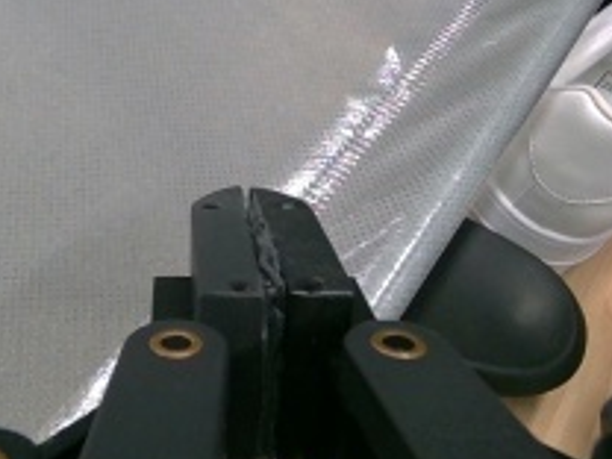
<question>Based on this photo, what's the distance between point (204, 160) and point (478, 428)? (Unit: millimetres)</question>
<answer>133 mm</answer>
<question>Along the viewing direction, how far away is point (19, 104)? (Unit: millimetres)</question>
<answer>170 mm</answer>
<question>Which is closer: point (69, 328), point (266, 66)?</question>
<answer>point (69, 328)</answer>
